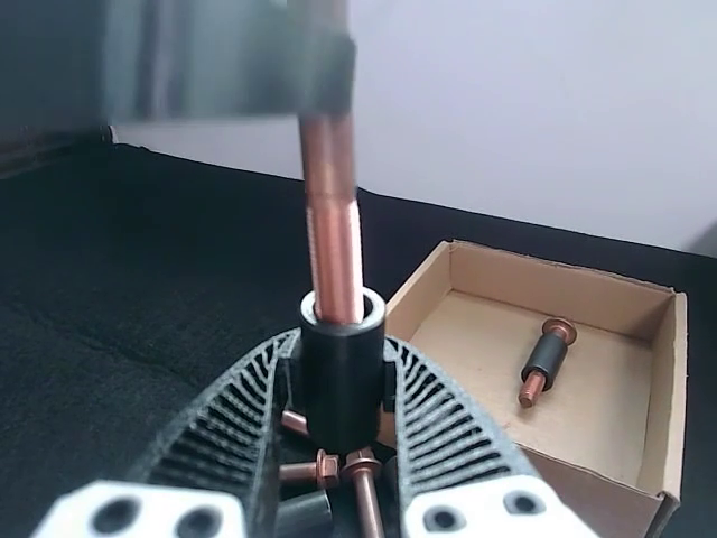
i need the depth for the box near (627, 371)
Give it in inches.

11.8

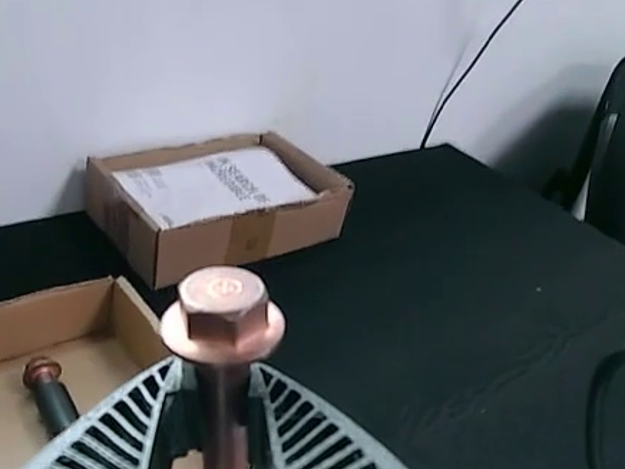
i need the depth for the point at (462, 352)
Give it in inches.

18.3

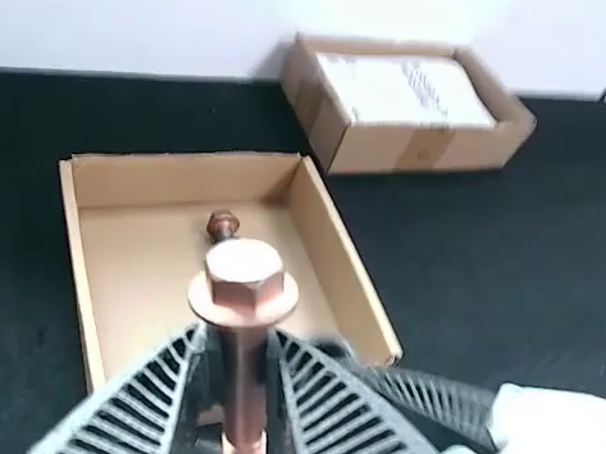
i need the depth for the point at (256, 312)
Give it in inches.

4.2

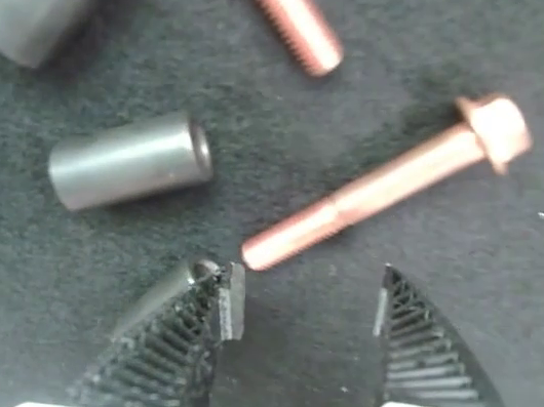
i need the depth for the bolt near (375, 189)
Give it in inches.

4.9

